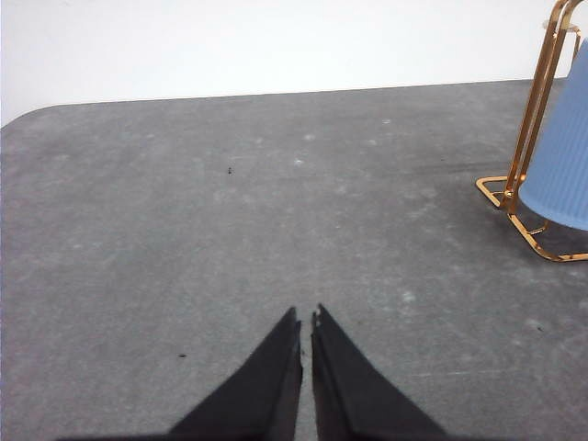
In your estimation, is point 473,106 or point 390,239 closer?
point 390,239

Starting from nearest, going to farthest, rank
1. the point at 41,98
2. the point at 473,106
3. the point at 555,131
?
1. the point at 555,131
2. the point at 473,106
3. the point at 41,98

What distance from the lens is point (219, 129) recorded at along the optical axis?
1.881 ft

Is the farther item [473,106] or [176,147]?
[473,106]

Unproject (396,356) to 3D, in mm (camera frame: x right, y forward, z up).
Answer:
(53, 247, -80)

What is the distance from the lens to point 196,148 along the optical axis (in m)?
0.519

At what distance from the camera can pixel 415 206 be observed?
0.386 metres

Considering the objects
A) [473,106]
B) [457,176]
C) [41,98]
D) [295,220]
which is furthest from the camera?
[41,98]

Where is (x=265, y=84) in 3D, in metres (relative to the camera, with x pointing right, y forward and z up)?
(-0.066, 0.689, 0.224)

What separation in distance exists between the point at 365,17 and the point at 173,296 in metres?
0.536

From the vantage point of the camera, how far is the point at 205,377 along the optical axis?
0.239 metres

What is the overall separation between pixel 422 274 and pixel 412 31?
1.620ft

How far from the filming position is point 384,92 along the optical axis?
27.11 inches

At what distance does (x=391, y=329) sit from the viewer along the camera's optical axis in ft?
0.867

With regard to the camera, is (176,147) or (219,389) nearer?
(219,389)

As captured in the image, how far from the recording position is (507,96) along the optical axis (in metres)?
0.638

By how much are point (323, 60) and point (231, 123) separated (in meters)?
0.199

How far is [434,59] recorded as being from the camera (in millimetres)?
685

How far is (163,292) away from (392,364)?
167mm

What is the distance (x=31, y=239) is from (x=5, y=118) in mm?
452

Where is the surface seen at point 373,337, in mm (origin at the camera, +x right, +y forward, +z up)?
(42, 259, -73)

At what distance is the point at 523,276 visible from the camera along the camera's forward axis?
0.989ft

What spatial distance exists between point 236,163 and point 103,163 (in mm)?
157
